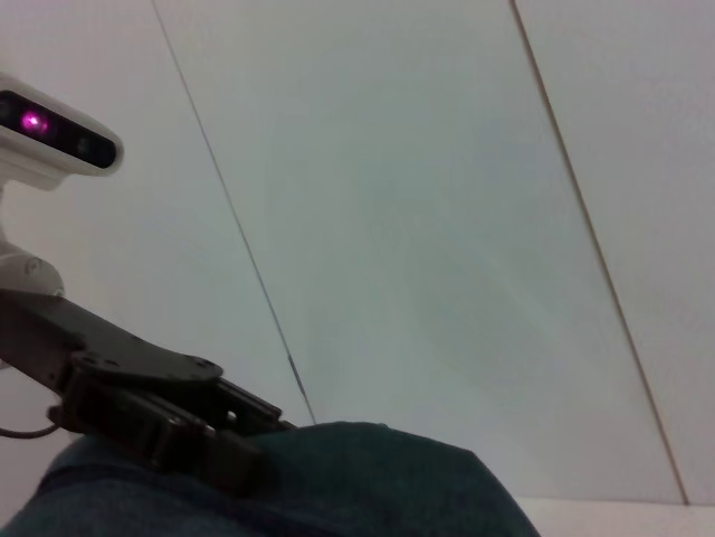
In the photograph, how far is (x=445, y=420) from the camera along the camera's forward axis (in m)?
0.596

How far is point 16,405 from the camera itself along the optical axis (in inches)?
48.62

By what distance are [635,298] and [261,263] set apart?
36.5 centimetres

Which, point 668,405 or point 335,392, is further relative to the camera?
point 335,392

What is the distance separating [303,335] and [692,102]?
1.359ft

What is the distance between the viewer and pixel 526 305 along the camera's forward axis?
498mm

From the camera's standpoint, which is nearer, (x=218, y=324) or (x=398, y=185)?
(x=398, y=185)

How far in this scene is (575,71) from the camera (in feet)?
1.358

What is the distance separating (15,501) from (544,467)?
41.00 inches

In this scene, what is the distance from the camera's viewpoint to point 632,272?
1.441ft

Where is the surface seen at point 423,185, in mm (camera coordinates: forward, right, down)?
(509, 45, -64)

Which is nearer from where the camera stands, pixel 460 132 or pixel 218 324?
pixel 460 132

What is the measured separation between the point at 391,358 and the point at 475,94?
0.254m

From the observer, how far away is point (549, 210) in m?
0.458

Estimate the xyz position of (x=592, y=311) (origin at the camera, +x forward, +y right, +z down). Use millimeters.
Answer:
(467, 157, 28)

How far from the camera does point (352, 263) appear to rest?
591 mm

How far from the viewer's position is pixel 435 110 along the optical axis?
478 millimetres

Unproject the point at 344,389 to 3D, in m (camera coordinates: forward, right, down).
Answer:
(0.661, -0.020, 0.117)

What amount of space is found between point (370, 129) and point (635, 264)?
0.214 meters

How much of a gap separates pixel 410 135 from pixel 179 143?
30.7 centimetres

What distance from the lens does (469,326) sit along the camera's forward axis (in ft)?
1.769
